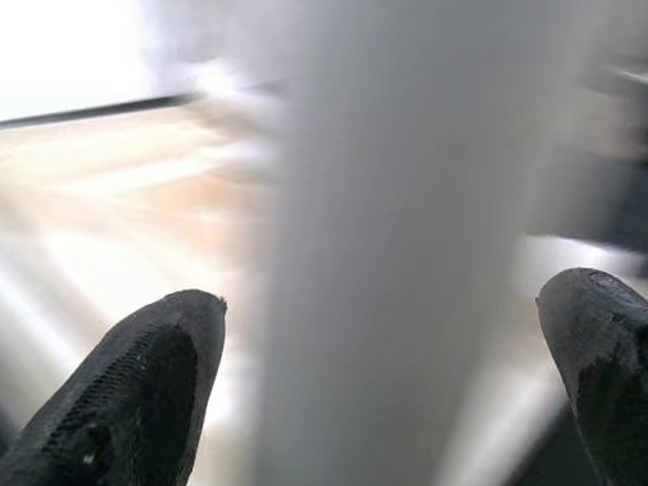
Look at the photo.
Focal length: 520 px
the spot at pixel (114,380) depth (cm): 6.7
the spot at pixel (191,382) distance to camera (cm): 8.2
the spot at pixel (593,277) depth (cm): 9.2
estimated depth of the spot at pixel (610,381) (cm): 7.5
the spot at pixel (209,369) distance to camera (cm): 9.0
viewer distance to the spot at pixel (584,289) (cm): 8.8
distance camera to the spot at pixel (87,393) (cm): 6.6
